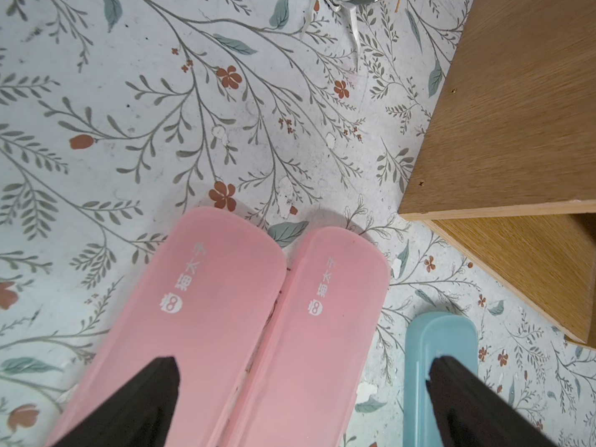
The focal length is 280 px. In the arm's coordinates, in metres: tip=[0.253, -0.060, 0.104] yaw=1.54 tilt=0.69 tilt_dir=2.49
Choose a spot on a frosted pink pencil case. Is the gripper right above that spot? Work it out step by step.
Frosted pink pencil case: pixel (198, 308)
Where the gripper would land: (252, 310)
Gap right in the picture ~ -0.030 m
Gap up in the picture ~ 0.005 m
Picture right, in the arm's axes = (cos(yaw), sin(yaw)) = (cos(1.54), sin(1.54)) = (0.031, 1.000)
Picture up, in the arm's axes = (-sin(yaw), cos(yaw)) = (-1.000, 0.031)
Move = gap right * picture right + gap up * picture up = -0.030 * (0.031, 1.000) + 0.005 * (-1.000, 0.031) = (-0.006, -0.030) m
Goal = tip + move = (0.253, -0.060) + (-0.006, -0.030) = (0.247, -0.090) m
Distance to move = sqrt((-0.006)**2 + (-0.030)**2) = 0.031 m
Lined up (within 0.02 m)? 0.031 >= 0.02, so no
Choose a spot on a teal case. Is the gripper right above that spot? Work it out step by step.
Teal case: pixel (440, 334)
Where the gripper would land: (252, 310)
Gap right in the picture ~ 0.163 m
Gap up in the picture ~ -0.037 m
Picture right, in the arm's axes = (cos(yaw), sin(yaw)) = (cos(1.54), sin(1.54)) = (0.031, 1.000)
Picture up, in the arm's axes = (-sin(yaw), cos(yaw)) = (-1.000, 0.031)
Move = gap right * picture right + gap up * picture up = 0.163 * (0.031, 1.000) + (-0.037) * (-1.000, 0.031) = (0.042, 0.162) m
Goal = tip + move = (0.253, -0.060) + (0.042, 0.162) = (0.295, 0.102) m
Distance to move = sqrt(0.042**2 + 0.162**2) = 0.167 m
Lined up (within 0.02 m)? 0.167 >= 0.02, so no
